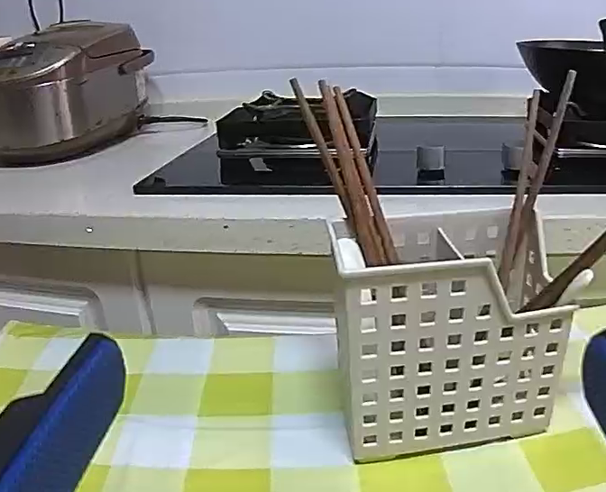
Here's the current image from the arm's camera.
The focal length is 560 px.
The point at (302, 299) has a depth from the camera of 595 mm.
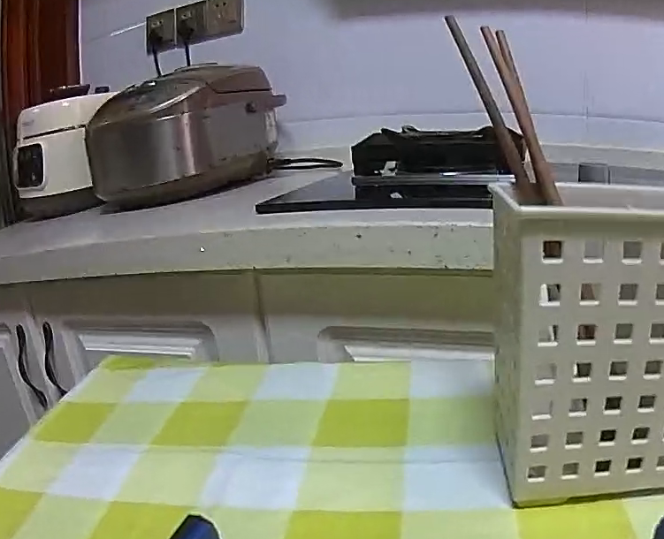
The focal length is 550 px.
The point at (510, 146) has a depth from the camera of 262 mm.
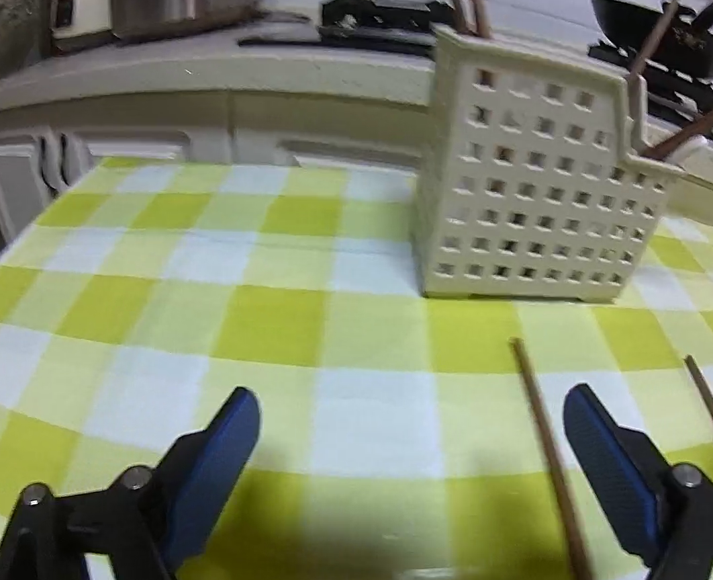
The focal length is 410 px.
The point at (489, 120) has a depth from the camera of 170 mm.
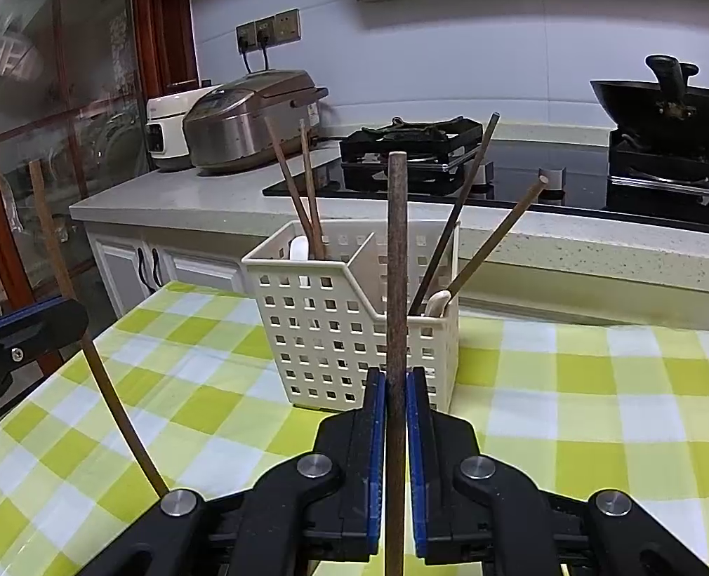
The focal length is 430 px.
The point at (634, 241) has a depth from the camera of 367 mm.
